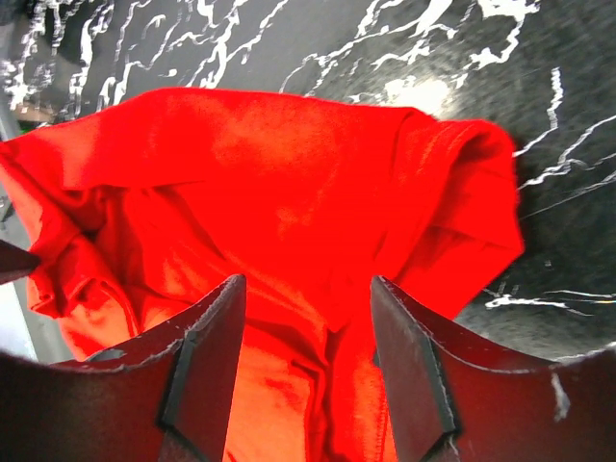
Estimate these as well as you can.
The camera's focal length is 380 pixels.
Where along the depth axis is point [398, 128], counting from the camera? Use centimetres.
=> Roughly 15.3 centimetres.
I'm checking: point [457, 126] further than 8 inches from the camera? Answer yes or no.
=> No
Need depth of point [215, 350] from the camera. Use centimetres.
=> Its depth is about 10.2 centimetres.
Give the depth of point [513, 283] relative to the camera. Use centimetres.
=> 15.1 centimetres from the camera.
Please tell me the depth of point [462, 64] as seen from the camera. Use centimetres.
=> Approximately 15.1 centimetres.
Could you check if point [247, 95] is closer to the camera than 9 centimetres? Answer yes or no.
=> No
